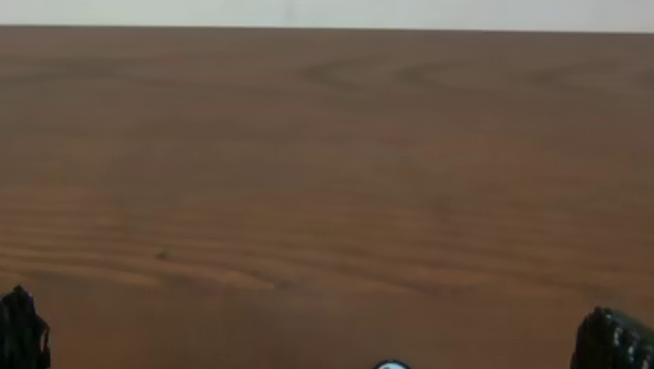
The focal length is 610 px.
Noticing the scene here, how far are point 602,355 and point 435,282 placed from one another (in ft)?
0.79

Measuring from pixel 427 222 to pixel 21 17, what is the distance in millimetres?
487

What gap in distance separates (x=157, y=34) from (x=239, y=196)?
277 millimetres

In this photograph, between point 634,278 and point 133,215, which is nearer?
point 634,278

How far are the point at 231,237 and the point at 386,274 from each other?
3.63 inches

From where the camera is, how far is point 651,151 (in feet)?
1.41

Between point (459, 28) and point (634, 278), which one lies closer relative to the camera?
point (634, 278)

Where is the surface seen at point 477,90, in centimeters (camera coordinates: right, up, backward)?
(12.4, 7.9, -50.1)

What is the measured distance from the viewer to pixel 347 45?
1.861 ft

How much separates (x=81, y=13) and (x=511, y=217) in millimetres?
472

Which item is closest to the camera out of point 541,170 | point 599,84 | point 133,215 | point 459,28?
point 133,215

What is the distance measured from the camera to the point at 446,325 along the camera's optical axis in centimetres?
30.9

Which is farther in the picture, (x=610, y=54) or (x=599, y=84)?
(x=610, y=54)

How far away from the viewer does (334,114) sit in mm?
467

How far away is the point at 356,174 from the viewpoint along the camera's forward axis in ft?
1.33

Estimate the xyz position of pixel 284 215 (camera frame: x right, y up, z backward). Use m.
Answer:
(-0.027, -0.018, -0.373)

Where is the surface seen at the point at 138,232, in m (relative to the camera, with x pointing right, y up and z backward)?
(-0.112, -0.028, -0.359)

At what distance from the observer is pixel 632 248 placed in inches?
13.89

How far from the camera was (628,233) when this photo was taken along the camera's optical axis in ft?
1.19

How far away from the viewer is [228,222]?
367 millimetres

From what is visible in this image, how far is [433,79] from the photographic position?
516mm

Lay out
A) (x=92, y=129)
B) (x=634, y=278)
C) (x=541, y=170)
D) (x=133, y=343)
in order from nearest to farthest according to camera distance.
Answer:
(x=133, y=343) < (x=634, y=278) < (x=541, y=170) < (x=92, y=129)

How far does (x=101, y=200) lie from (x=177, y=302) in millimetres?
106
